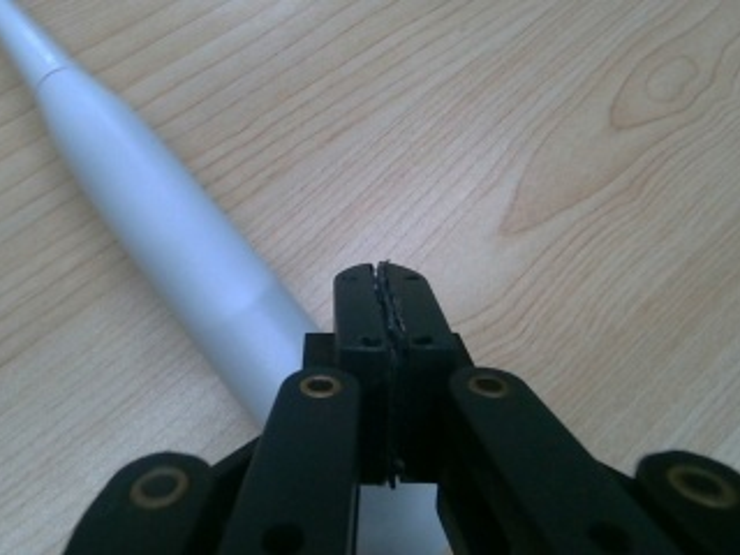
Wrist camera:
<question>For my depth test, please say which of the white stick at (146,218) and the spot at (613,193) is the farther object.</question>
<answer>The spot at (613,193)</answer>
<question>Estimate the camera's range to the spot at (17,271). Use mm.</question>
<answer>Roughly 126 millimetres</answer>
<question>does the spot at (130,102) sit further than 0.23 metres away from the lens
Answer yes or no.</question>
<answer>No</answer>
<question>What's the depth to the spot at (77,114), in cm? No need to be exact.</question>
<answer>Roughly 13 centimetres</answer>
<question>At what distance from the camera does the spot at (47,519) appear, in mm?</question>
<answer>Roughly 108 millimetres</answer>
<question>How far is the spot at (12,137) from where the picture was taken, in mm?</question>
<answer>Roughly 139 millimetres</answer>
